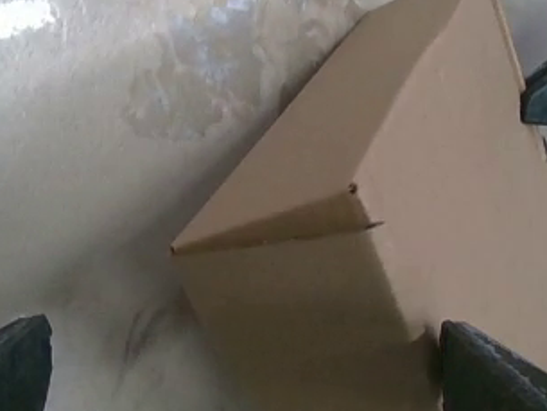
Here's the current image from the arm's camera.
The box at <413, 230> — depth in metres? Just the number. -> 0.156
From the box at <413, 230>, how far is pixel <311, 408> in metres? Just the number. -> 0.049
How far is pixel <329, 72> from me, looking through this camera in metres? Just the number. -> 0.231
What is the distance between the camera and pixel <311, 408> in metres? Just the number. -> 0.167
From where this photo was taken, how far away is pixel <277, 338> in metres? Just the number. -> 0.158
